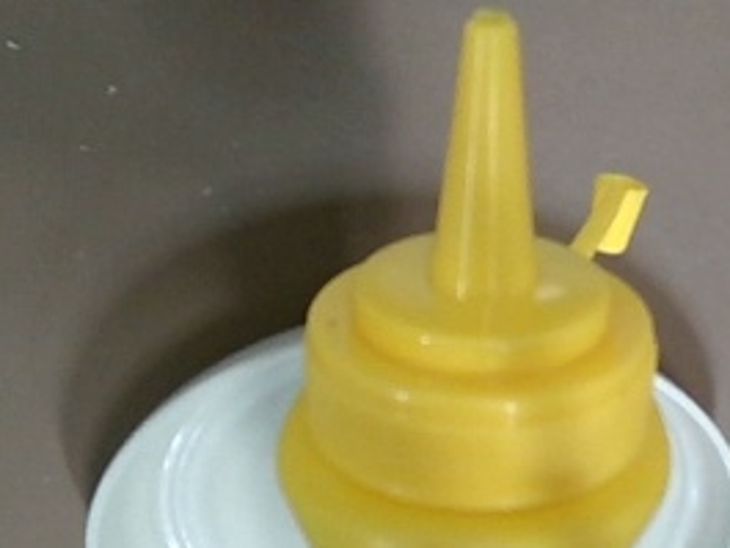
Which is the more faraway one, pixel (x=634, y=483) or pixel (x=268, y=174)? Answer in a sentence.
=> Between pixel (x=634, y=483) and pixel (x=268, y=174), the object deeper in the scene is pixel (x=268, y=174).
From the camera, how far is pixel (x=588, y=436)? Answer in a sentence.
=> Relative to the camera, pixel (x=588, y=436) sits at a depth of 12 centimeters.
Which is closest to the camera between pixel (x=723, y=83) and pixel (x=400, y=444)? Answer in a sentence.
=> Between pixel (x=723, y=83) and pixel (x=400, y=444), the lens is nearest to pixel (x=400, y=444).
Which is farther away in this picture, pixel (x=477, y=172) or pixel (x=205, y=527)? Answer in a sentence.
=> Between pixel (x=477, y=172) and pixel (x=205, y=527), the object deeper in the scene is pixel (x=205, y=527).
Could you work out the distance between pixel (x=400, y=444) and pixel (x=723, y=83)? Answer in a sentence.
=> The direct distance between pixel (x=400, y=444) and pixel (x=723, y=83) works out to 17 centimeters.
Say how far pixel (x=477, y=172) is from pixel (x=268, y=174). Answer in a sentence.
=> The vector from pixel (x=477, y=172) to pixel (x=268, y=174) has a length of 16 centimeters.
